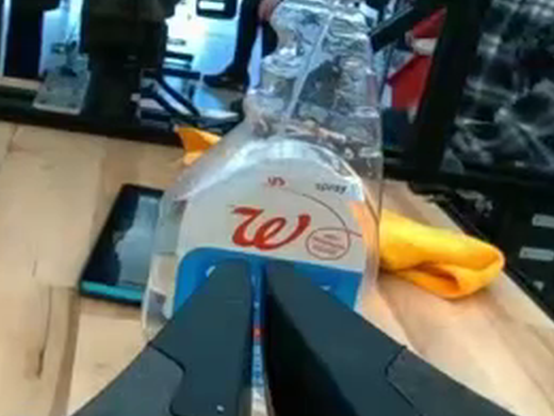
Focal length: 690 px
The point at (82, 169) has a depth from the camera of 63.3 centimetres.
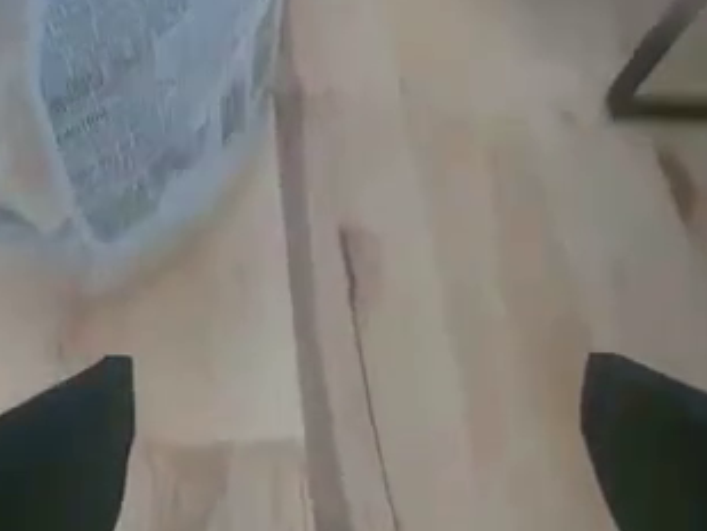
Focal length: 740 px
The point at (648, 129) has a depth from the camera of 27.0 centimetres.
